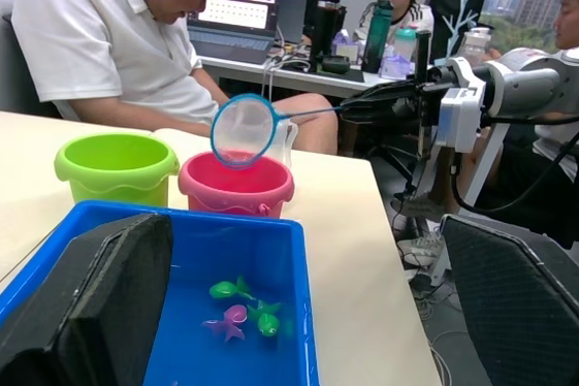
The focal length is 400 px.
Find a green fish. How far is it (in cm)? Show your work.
Location: (223, 289)
Endpoints: (211, 287), (248, 287)
Size in the image = 248 − 211 = 37 px
Actual size ≈ 3.2 cm
Distance from the camera = focal length × actual size / size in the image = 400 × 3.2 / 37 = 34.6 cm
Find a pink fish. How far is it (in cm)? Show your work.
Location: (236, 314)
Endpoints: (206, 326), (244, 321)
Size in the image = √((244 − 206)² + (326 − 321)²) = 38 px
Actual size ≈ 2.9 cm
Distance from the camera = focal length × actual size / size in the image = 400 × 2.9 / 38 = 30.5 cm
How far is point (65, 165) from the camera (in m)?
0.371
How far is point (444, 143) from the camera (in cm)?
33.2
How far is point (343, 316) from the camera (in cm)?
36.7
